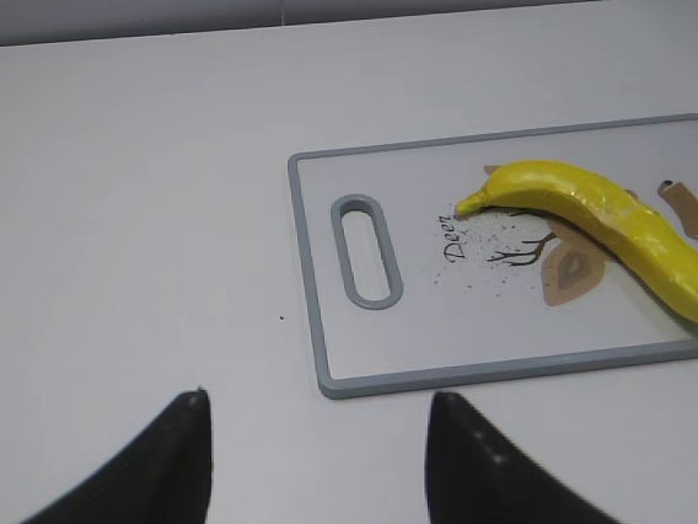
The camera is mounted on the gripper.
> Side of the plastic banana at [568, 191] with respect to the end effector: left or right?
Right.
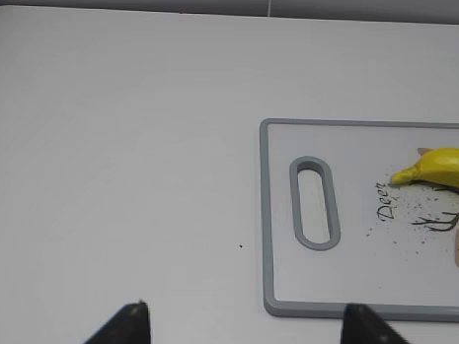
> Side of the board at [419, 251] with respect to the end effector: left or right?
Right.
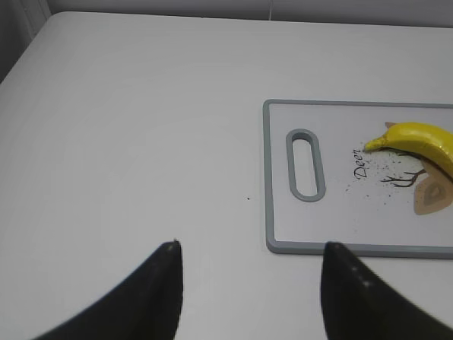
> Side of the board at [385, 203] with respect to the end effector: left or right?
Right.
